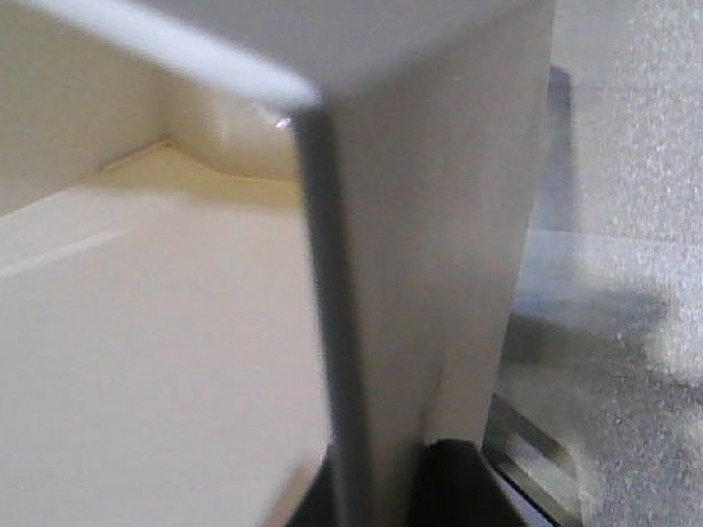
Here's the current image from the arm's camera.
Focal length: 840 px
Q: Say the depth of the thin wall at (365, 422).
A: 2.0 inches
B: 3.2 inches
C: 1.3 inches
A: B
Q: Say the depth of pixel (132, 141).
A: 43.1 inches
B: 21.1 inches
A: B
Q: Say the depth of pixel (253, 78).
A: 1.7 inches
B: 2.6 inches
A: B
Q: Say the depth of pixel (598, 4).
A: 14.2 inches
B: 29.5 inches
C: 6.8 inches
D: 61.6 inches
A: B
Q: Say the depth of pixel (478, 471).
A: 4.0 inches
B: 2.5 inches
C: 6.4 inches
A: A
Q: Say the depth of pixel (207, 392).
A: 24.8 inches
B: 6.9 inches
C: 13.0 inches
D: 47.1 inches
A: C
